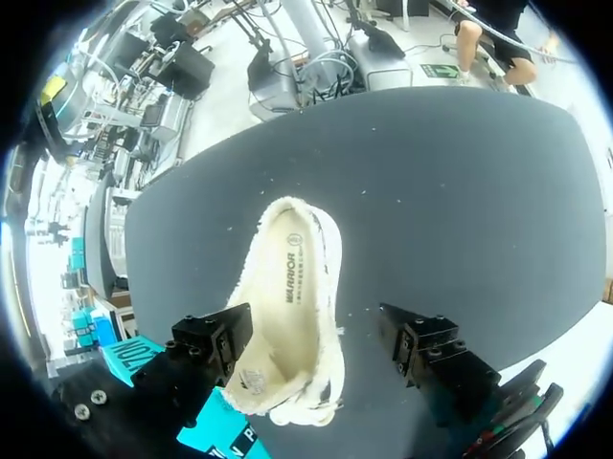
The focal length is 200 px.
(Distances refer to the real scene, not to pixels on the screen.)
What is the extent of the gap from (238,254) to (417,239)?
230mm

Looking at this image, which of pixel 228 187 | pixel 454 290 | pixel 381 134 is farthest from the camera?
pixel 228 187

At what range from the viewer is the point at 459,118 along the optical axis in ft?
0.608

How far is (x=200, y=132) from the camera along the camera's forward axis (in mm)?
1458

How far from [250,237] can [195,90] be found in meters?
2.192

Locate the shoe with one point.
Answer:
(292,297)

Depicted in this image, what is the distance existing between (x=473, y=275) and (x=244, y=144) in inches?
14.79

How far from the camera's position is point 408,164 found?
0.208 metres

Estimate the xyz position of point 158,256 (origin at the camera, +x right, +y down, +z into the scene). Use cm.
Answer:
(-33.7, 6.5, 37.1)

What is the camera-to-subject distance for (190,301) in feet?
1.000

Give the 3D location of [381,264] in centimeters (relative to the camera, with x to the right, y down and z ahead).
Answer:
(8.1, 3.8, 20.4)

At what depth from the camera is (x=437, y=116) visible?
0.199m

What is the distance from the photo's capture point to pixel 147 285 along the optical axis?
382 mm

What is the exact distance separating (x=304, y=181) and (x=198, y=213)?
0.677ft

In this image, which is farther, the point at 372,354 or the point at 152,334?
the point at 152,334

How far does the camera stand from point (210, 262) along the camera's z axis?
11.67 inches

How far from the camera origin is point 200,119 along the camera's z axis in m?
1.510

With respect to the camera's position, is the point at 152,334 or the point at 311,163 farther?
the point at 152,334
